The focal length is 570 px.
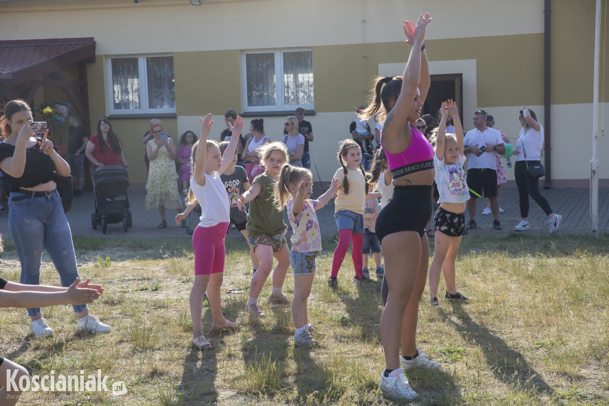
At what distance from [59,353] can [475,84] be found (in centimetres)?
1205

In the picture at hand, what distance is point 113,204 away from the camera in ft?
33.0

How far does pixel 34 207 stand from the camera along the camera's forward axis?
477 cm

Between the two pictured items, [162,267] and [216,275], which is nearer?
[216,275]

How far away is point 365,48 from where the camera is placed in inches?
565

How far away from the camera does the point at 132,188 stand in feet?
52.1

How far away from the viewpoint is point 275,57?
49.8 ft

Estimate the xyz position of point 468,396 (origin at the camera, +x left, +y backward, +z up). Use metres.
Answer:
(-1.02, -3.52, -1.20)

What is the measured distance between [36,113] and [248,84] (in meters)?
5.77

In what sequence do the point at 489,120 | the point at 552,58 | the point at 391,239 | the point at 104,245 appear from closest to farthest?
the point at 391,239 → the point at 104,245 → the point at 489,120 → the point at 552,58

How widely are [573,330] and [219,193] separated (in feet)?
10.1

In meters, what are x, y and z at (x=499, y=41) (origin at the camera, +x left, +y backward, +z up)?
(-4.71, -13.73, 3.91)

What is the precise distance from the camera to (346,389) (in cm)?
367

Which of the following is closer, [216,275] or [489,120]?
[216,275]

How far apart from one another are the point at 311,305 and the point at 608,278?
119 inches

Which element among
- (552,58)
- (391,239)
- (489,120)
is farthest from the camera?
(552,58)

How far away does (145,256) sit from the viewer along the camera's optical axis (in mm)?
8242

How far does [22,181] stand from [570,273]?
5516 mm

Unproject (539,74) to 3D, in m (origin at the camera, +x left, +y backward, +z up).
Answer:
(-5.64, -13.64, 3.10)

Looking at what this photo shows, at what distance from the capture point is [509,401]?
3.38 metres

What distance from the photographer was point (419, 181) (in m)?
3.51

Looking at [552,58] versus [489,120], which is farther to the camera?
[552,58]

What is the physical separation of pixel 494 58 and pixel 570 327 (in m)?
10.5
